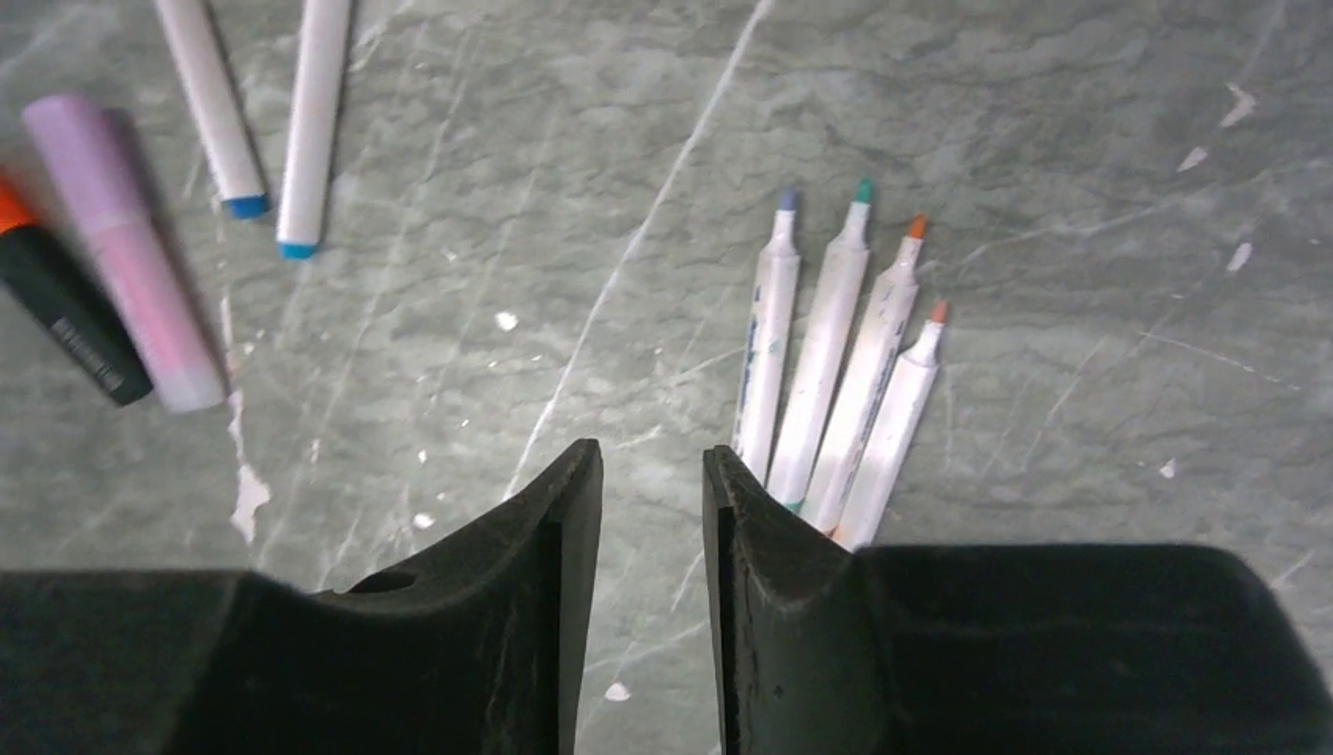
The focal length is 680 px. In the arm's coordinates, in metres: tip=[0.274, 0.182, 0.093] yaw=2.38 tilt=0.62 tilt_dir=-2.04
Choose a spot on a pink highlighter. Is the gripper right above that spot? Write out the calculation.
Pink highlighter: at (71, 129)
Spot straight below the gripper: (714, 359)
Gap right in the picture ≈ -0.223 m
Gap up in the picture ≈ 0.076 m
Picture right, in the arm's axes = (cos(yaw), sin(yaw)) = (cos(2.38), sin(2.38)) = (-0.724, 0.690)
Picture up, in the arm's axes = (-sin(yaw), cos(yaw)) = (-0.690, -0.724)
Move = gap right · picture right + gap up · picture up = -0.223 · (-0.724, 0.690) + 0.076 · (-0.690, -0.724) = (0.109, -0.209) m
Target = tip + move = (0.274, 0.182) + (0.109, -0.209) = (0.383, -0.027) m
Length of the move = √(0.109² + (-0.209)²) = 0.236 m
Lined up (within 0.02 m)? 0.236 ≥ 0.02, so no
